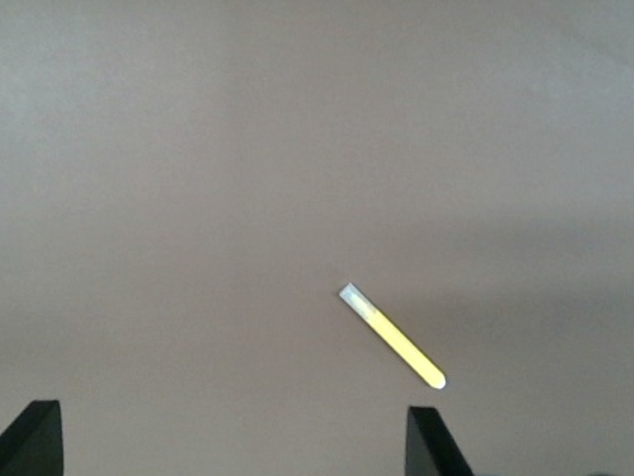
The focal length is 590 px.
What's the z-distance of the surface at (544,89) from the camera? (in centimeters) Maybe 53.3 cm.
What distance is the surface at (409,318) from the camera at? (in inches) 22.2 in or so.
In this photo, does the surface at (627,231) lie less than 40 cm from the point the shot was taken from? no
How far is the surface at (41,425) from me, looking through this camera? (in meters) That's 0.134 m.
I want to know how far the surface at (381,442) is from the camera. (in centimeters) Somewhere near 58.4 cm.
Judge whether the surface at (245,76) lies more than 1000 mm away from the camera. no
